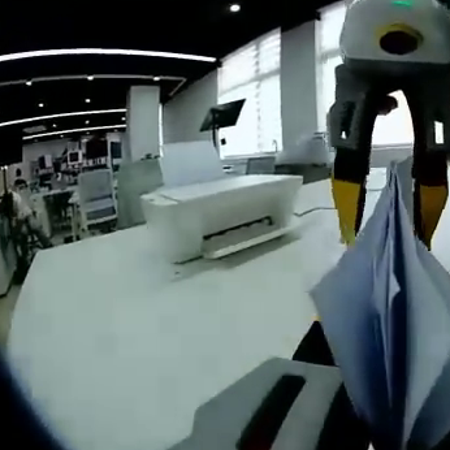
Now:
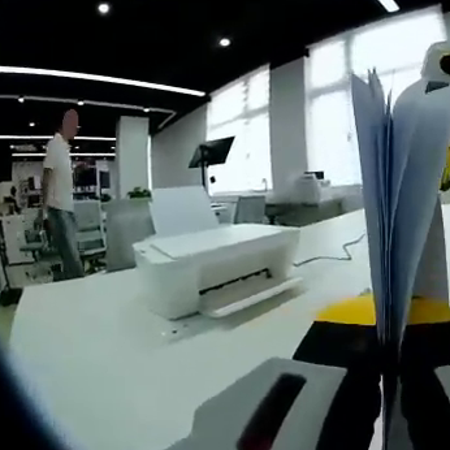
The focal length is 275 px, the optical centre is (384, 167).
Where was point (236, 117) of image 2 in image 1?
[247, 81]
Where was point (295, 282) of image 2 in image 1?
[294, 228]
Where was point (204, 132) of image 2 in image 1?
[215, 96]
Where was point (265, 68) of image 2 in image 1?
[276, 31]
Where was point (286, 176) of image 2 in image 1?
[296, 137]
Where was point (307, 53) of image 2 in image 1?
[318, 17]
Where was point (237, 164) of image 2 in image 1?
[248, 127]
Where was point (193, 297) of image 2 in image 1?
[196, 241]
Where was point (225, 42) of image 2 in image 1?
[235, 7]
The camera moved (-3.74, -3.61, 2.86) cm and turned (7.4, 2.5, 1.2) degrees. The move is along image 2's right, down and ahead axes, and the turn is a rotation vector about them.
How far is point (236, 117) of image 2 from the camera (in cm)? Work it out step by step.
Same point in image 1: (247, 81)
Lens distortion: too large to triangulate
Depth by eye ≈ 373.8 cm
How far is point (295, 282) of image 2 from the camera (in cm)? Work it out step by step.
Same point in image 1: (294, 228)
Lens distortion: too large to triangulate
Depth by eye ≈ 60.9 cm
